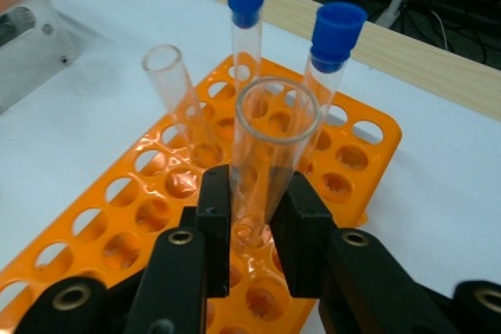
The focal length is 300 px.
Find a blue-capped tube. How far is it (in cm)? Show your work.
Position in the image: (247, 27)
Edges: (233, 46), (260, 46)
Apparent size = 260 − 233 = 27 px
Actual size ≈ 1.3 cm
Depth = focal length × actual size / apparent size = 300 × 1.3 / 27 = 14.4 cm
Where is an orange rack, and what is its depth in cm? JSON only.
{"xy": [95, 244], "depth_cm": 14.4}
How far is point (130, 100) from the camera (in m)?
0.256
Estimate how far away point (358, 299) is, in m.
0.053
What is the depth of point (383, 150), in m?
0.169
